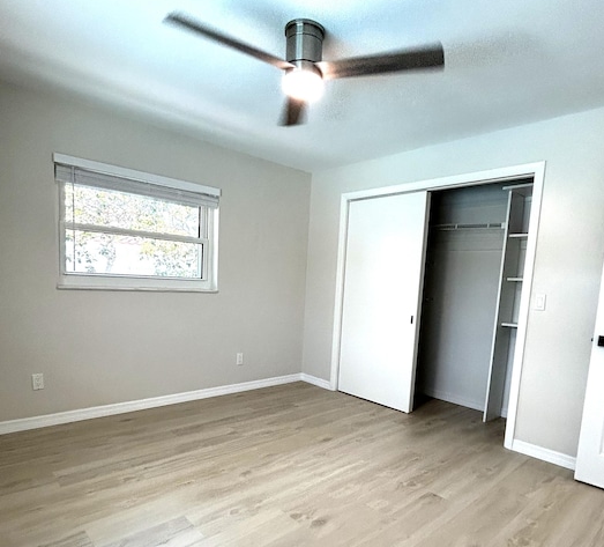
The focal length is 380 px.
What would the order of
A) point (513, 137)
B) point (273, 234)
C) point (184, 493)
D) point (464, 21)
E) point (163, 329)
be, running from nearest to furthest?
point (464, 21), point (184, 493), point (513, 137), point (163, 329), point (273, 234)

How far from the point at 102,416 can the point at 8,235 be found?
154 cm

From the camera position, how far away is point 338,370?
13.5 ft

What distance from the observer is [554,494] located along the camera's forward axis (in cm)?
218

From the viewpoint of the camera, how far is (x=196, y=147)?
355cm

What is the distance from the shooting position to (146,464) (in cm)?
240

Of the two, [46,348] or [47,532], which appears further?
[46,348]

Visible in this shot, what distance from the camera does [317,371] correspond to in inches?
171

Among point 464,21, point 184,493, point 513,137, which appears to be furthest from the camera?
point 513,137

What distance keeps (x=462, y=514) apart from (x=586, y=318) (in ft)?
5.03

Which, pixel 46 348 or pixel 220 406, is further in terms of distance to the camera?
pixel 220 406

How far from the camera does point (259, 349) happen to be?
4.11 meters

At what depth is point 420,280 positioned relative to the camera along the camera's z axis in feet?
11.3

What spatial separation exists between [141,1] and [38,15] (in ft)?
1.80

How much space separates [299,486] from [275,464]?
0.30 metres

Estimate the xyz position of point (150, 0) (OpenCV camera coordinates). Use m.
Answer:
(-0.66, -1.19, 1.74)

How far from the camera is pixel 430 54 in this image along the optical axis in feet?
5.12

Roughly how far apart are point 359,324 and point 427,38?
2.65 m

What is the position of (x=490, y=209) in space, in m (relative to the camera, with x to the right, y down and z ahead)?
(1.86, -0.62, 3.71)

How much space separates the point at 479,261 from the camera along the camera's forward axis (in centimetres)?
376

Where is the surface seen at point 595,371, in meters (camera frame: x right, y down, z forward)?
(1.85, 0.62, 2.30)

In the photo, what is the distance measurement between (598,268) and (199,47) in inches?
109

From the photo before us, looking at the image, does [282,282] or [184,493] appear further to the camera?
[282,282]
